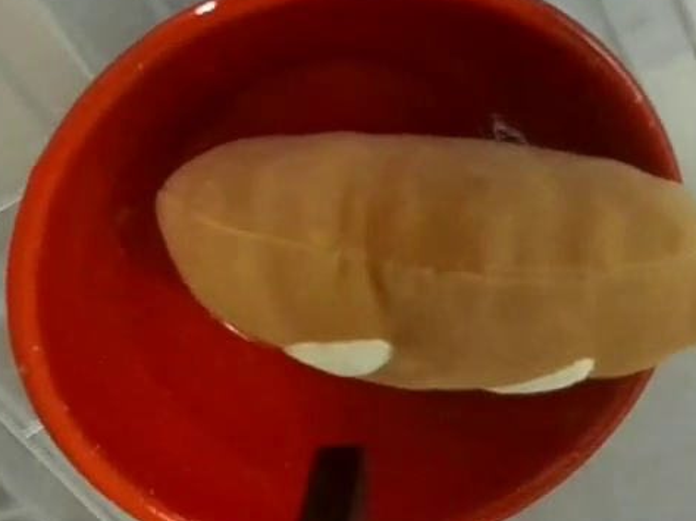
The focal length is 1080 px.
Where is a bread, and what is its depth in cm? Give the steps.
Position in the image: (455, 264)
Opposite edges: (452, 388), (462, 139)
Size in pixels = √((462 − 452)² + (388 − 139)²) = 249 px
Real size ≈ 5.5 cm
Depth = focal length × real size ÷ size in pixels = 1080 × 5.5 ÷ 249 = 23.9 cm
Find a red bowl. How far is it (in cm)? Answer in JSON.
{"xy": [397, 47], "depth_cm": 25.4}
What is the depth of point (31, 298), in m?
0.241
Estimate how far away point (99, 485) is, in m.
0.270
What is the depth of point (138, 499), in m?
0.274
